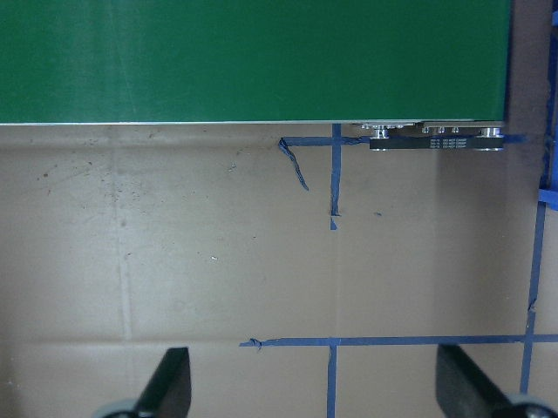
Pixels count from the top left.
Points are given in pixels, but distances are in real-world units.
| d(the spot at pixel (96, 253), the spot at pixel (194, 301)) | 13 cm. |
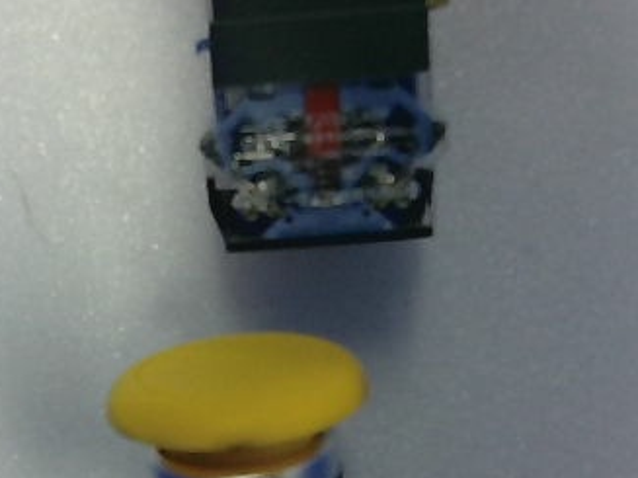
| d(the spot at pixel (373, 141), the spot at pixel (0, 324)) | 8 cm. |
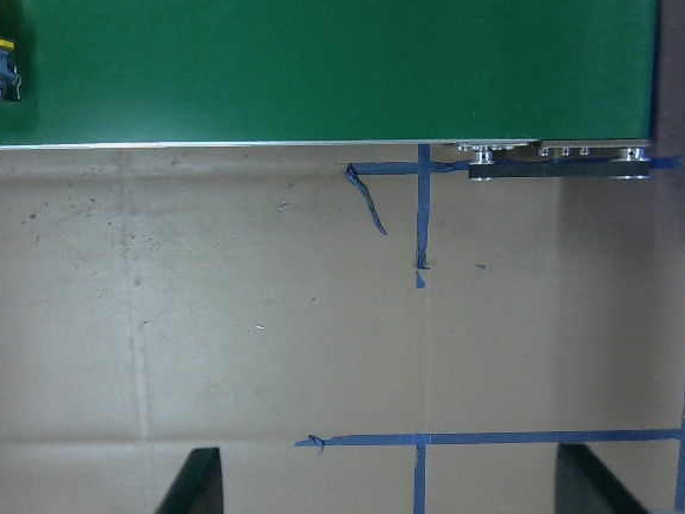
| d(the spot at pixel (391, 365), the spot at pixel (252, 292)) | 14 cm. |
